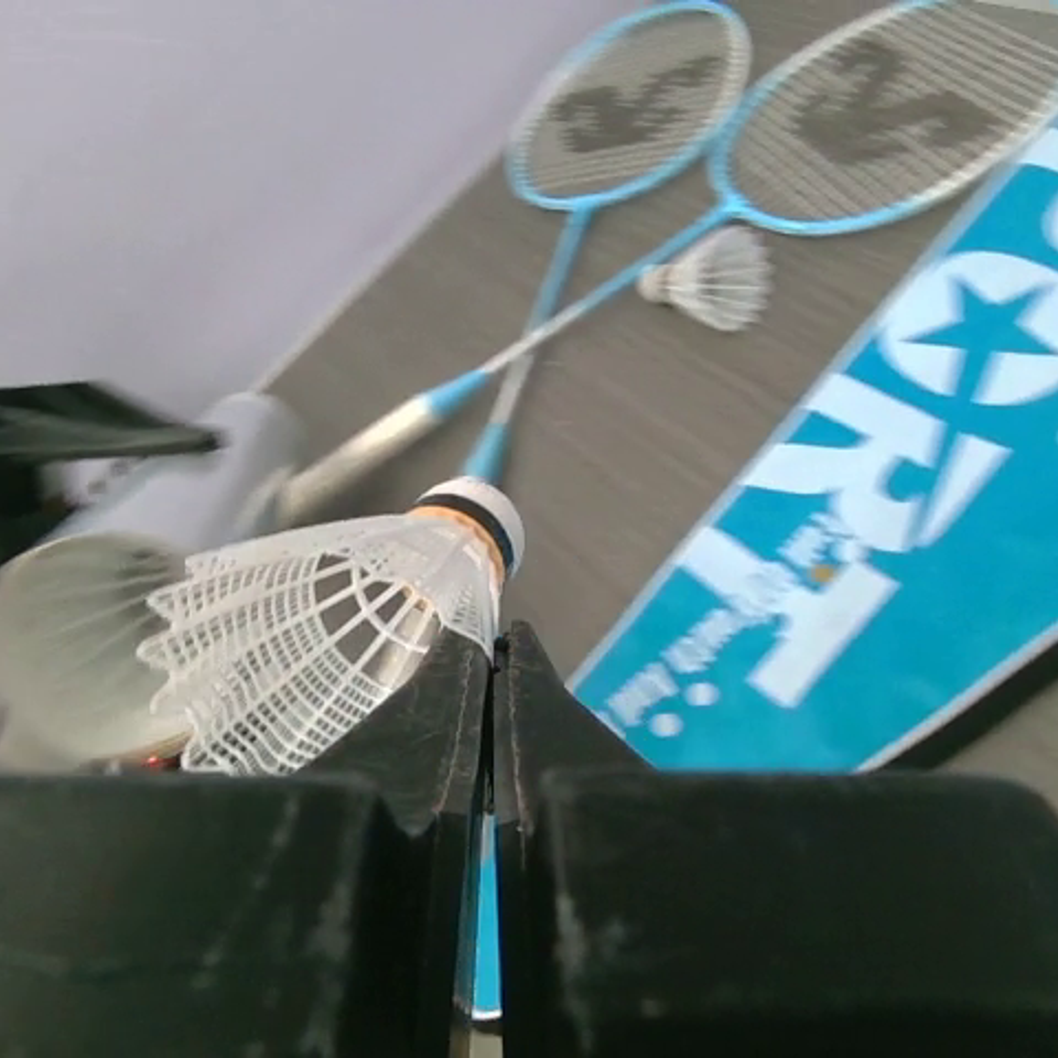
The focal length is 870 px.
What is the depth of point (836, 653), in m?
0.42
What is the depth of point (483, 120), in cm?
83.3
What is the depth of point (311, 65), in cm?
72.4
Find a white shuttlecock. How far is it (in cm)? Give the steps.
Pixel: (715, 281)
Edges: (690, 248), (735, 329)
Size in pixels = √((735 - 690)² + (329 - 248)²) = 93 px
True size ≈ 5.8 cm
Depth = focal length · true size / size in pixels = 870 · 5.8 / 93 = 54.3 cm
